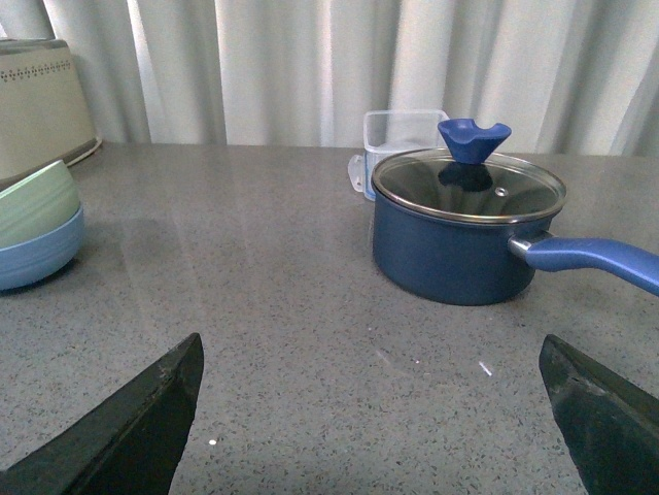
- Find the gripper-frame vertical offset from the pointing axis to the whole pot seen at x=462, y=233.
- down: 3.1 inches
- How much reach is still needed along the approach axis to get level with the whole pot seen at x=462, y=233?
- 8.2 inches
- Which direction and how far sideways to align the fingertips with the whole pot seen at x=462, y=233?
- right: 3.7 inches
